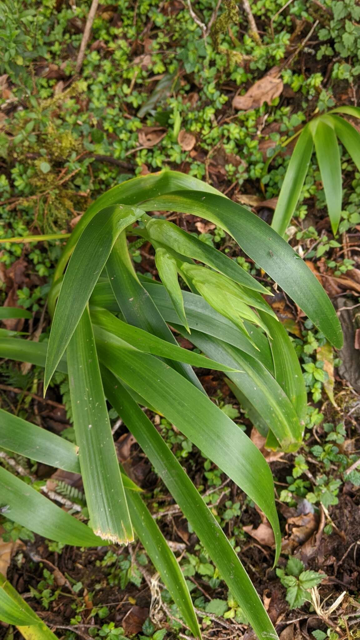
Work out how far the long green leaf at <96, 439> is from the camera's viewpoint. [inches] 17.2 in
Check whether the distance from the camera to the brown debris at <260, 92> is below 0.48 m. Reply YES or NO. NO
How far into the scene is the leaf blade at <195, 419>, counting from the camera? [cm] 41.3 cm
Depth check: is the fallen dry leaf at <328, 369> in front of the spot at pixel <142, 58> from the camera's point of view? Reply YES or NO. YES
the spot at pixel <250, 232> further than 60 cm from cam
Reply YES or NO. NO
